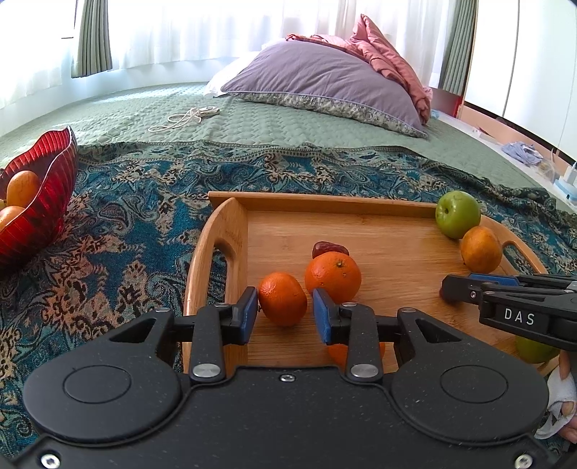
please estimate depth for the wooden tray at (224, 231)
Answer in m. 0.216
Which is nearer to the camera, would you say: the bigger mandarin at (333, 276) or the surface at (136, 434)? surface at (136, 434)
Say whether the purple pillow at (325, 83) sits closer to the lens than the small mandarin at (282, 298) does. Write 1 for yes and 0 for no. 0
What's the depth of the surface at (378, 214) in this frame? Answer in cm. 29.9
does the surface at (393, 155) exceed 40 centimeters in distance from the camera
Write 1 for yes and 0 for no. 1
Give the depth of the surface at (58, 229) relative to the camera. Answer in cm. 23.1
